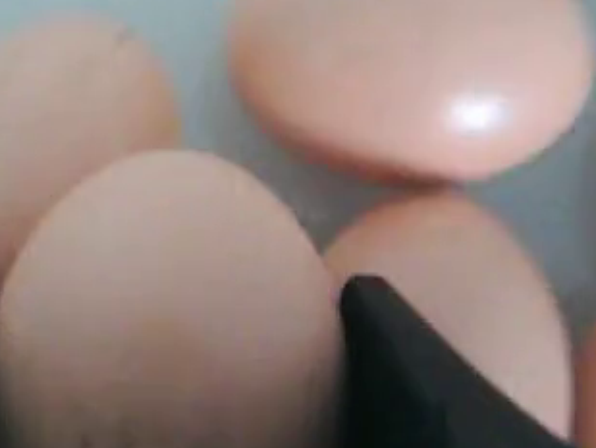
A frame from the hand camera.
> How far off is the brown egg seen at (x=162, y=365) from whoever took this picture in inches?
3.6 in
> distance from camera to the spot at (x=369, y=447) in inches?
4.3 in
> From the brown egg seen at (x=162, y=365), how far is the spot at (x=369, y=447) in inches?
1.1 in
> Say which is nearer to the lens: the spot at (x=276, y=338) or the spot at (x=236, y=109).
The spot at (x=276, y=338)
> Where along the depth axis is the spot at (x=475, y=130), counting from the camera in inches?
5.6 in
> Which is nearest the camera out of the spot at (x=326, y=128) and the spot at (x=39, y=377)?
The spot at (x=39, y=377)
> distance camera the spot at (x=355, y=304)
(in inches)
4.5 in
